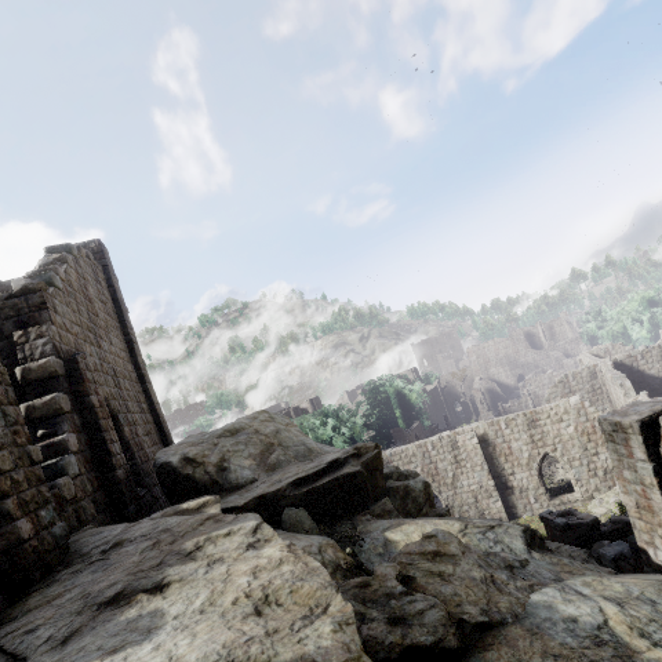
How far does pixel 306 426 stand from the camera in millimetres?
38712

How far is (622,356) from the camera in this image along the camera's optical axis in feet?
106

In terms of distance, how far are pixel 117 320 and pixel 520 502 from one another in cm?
2515

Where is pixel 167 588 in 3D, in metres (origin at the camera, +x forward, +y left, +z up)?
(4.77, 1.78, -2.86)

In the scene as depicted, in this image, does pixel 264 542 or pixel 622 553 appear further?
pixel 622 553

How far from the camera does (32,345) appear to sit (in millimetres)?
11141

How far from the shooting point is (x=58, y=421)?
10.2 metres

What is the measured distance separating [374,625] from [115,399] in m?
13.0

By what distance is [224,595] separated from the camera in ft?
13.6

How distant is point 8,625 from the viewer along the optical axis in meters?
5.17

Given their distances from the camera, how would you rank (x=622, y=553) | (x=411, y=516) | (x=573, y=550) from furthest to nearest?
(x=411, y=516) → (x=622, y=553) → (x=573, y=550)

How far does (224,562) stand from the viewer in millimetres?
5112

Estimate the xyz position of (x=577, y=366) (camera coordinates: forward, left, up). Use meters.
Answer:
(61.32, -35.86, -5.40)

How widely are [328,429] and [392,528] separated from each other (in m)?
27.6

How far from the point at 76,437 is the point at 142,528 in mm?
4501

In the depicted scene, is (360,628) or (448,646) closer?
(448,646)

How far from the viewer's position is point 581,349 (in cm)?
7409

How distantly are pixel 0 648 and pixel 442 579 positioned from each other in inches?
203

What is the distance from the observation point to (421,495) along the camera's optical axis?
15.0 metres

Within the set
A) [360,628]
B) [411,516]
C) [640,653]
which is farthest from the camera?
[411,516]

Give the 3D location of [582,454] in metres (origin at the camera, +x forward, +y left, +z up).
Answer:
(25.10, -15.27, -7.57)

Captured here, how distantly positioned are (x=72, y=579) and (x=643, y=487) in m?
11.6

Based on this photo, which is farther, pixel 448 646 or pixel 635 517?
pixel 635 517
